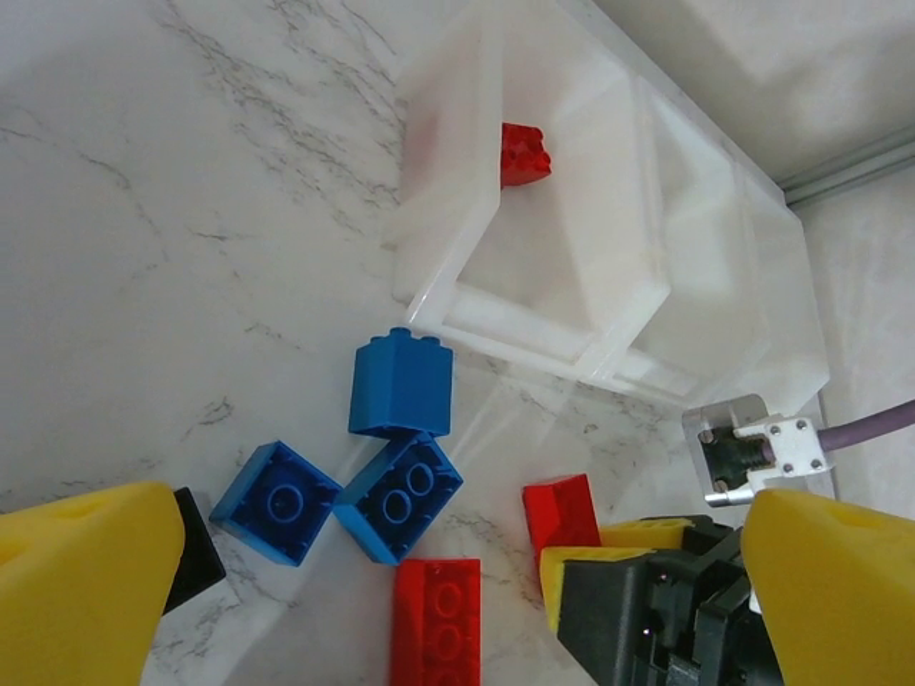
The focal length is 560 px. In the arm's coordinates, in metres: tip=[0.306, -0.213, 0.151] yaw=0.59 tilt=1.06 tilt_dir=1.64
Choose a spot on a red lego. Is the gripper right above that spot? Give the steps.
Red lego: pixel (436, 592)
Spot straight below the gripper: (218, 522)
Error right in the image ≈ 0.090 m
Error up in the image ≈ -0.024 m
Image right, in the arm's axes = (cos(yaw), sin(yaw)) = (cos(0.59), sin(0.59)) = (0.831, 0.556)
Image up, in the arm's axes = (-sin(yaw), cos(yaw)) = (-0.556, 0.831)
Move = error right × image right + error up × image up = 0.090 × (0.831, 0.556) + (-0.024) × (-0.556, 0.831) = (0.088, 0.030) m
New position = tip + move = (0.306, -0.213) + (0.088, 0.030) = (0.394, -0.183) m
Length of the move = √(0.088² + 0.030²) = 0.093 m
Lined up (within 0.02 m)? 0.093 ≥ 0.02, so no
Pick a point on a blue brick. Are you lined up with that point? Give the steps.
Blue brick: pixel (278, 503)
Spot straight below the gripper: (218, 522)
Error right in the image ≈ 0.019 m
Error up in the image ≈ 0.007 m
Image right, in the arm's axes = (cos(yaw), sin(yaw)) = (cos(0.59), sin(0.59)) = (0.831, 0.556)
Image up, in the arm's axes = (-sin(yaw), cos(yaw)) = (-0.556, 0.831)
Move = error right × image right + error up × image up = 0.019 × (0.831, 0.556) + 0.007 × (-0.556, 0.831) = (0.012, 0.016) m
New position = tip + move = (0.306, -0.213) + (0.012, 0.016) = (0.318, -0.197) m
Length of the move = √(0.012² + 0.016²) = 0.02000 m
Lined up (within 0.02 m)? 0.02000 ≥ 0.02, so no
